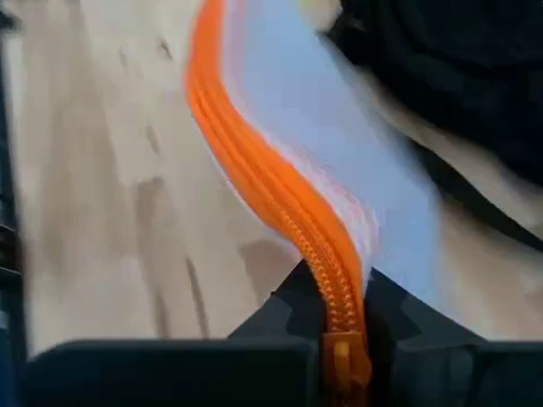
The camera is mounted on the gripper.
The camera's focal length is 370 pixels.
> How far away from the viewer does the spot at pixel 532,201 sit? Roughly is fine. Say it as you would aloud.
Thirty-four centimetres.
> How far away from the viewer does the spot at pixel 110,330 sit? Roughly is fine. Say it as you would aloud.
Thirty-one centimetres.
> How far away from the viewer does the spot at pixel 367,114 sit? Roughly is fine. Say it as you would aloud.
Thirty-nine centimetres.
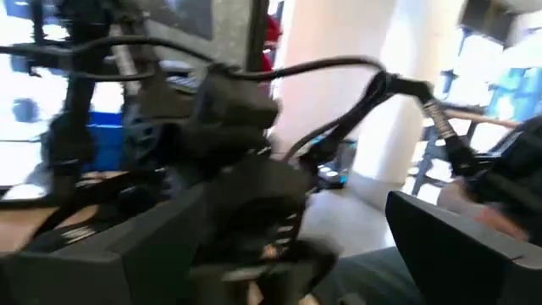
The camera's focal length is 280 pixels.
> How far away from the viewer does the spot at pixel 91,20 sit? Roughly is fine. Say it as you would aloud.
Thirty-six centimetres.
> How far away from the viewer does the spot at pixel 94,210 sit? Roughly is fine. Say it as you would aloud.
Fifty-five centimetres.
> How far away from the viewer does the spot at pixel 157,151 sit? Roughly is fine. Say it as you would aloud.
Twenty-six centimetres.
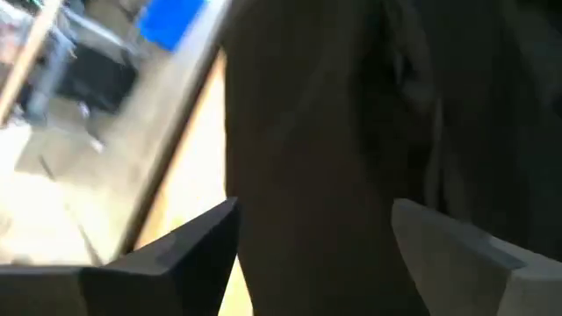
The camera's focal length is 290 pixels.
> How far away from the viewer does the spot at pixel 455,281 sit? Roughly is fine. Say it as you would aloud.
Seven centimetres.
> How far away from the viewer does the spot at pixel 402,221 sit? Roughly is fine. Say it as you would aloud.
Ten centimetres.
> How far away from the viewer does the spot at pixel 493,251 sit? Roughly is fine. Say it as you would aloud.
Six centimetres.
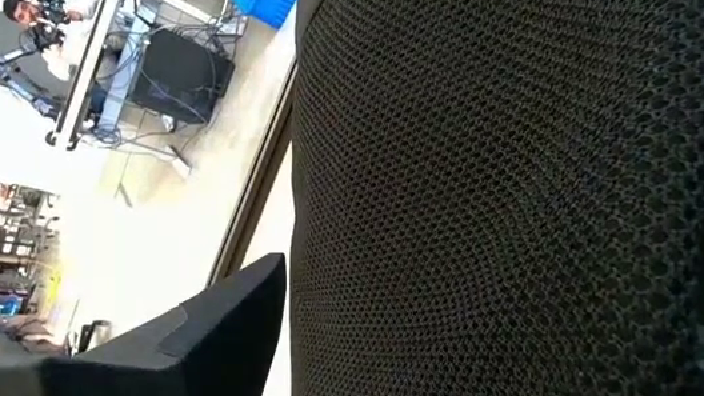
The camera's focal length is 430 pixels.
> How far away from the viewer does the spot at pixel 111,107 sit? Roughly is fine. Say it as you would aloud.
Two hundred ninety-seven centimetres.
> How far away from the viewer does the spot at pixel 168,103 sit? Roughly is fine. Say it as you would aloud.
Two hundred eighty-four centimetres.
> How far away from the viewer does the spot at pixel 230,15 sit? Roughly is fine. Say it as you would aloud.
Three hundred centimetres.
